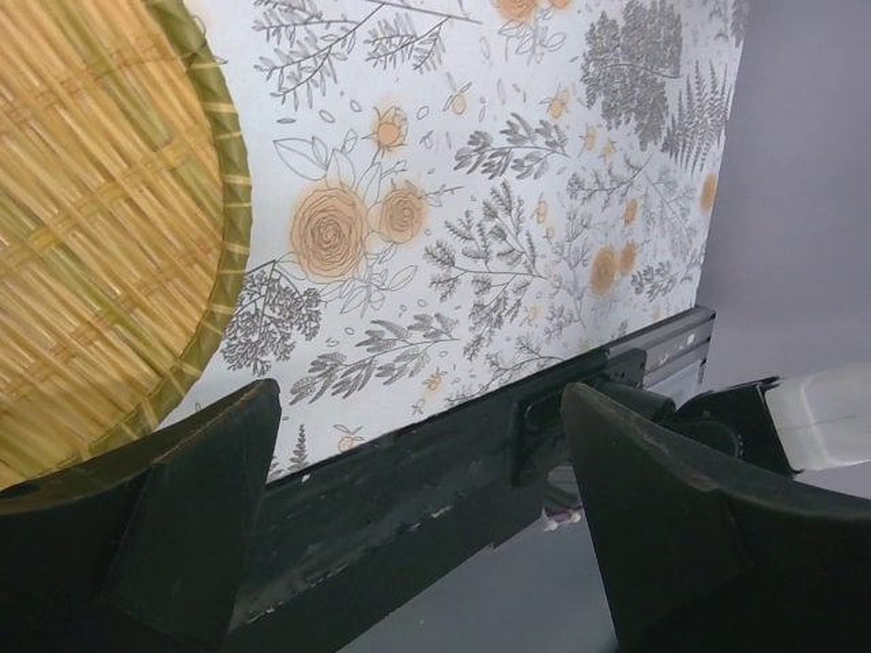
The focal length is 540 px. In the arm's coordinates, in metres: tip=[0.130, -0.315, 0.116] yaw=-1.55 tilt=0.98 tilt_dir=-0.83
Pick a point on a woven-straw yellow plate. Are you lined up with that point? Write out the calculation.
Woven-straw yellow plate: at (82, 218)
Going straight down, the gripper lands at: (242, 329)
Error right in the picture: about -0.052 m
Error up in the picture: about 0.048 m
Picture right, in the arm's axes = (cos(yaw), sin(yaw)) = (cos(-1.55), sin(-1.55)) = (0.021, -1.000)
Picture up, in the arm's axes = (-sin(yaw), cos(yaw)) = (1.000, 0.021)
Move = error right * picture right + error up * picture up = -0.052 * (0.021, -1.000) + 0.048 * (1.000, 0.021) = (0.047, 0.053) m
Goal = tip + move = (0.130, -0.315) + (0.047, 0.053) = (0.177, -0.262) m
Distance to move = sqrt(0.047^2 + 0.053^2) = 0.071 m
Lined up (within 0.02 m)? 0.071 >= 0.02, so no
